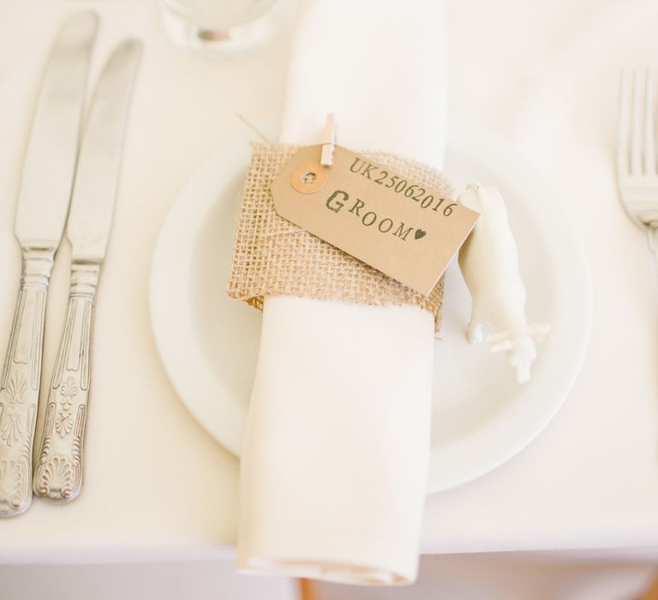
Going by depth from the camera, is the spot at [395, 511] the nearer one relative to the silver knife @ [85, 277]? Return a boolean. true
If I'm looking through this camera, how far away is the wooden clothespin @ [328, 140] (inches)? about 15.5 in
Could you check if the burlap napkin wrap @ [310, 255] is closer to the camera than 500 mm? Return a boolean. true
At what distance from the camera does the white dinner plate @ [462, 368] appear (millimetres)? about 407 mm
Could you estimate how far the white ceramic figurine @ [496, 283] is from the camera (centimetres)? about 36.0 cm
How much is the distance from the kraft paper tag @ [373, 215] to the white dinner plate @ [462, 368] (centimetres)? about 8.3 cm
